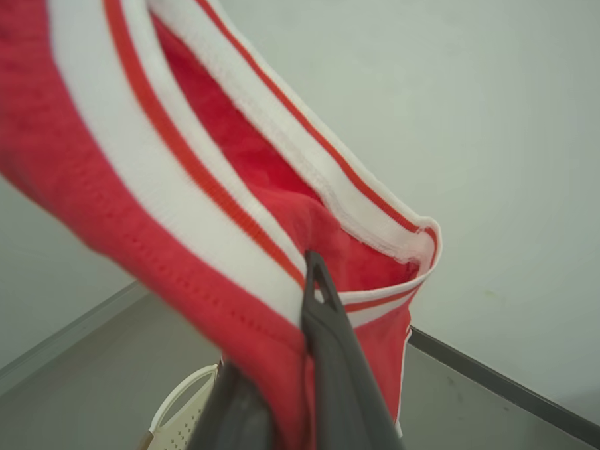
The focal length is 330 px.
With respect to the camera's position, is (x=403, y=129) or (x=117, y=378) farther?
(x=117, y=378)

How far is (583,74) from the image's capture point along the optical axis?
12.89 inches

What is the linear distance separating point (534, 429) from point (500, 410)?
0.057 meters

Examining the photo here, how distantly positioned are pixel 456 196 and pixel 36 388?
860mm

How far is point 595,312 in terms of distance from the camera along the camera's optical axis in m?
0.403

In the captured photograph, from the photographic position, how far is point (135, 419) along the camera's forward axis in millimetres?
578

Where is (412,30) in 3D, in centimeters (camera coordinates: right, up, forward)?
(14.3, 24.6, 43.0)

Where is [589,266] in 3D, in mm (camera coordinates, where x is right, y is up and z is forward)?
(364, -51, 390)

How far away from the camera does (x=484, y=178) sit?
17.33 inches

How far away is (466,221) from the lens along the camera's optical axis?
1.587ft

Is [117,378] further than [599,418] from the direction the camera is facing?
Yes

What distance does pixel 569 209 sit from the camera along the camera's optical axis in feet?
1.255

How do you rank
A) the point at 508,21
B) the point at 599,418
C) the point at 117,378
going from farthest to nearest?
the point at 117,378 → the point at 599,418 → the point at 508,21

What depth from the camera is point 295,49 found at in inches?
22.42

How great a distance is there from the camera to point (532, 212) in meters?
0.414

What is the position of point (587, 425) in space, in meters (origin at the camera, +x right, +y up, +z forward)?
(0.461, -0.319, 0.468)

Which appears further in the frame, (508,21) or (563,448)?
(563,448)

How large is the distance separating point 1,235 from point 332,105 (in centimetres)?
58.6

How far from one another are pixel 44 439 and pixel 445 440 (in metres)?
0.708

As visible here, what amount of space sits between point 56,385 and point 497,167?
875mm

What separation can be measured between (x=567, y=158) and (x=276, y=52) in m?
0.473

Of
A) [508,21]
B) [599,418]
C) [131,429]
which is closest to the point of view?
[508,21]

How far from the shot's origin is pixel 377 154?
21.42 inches
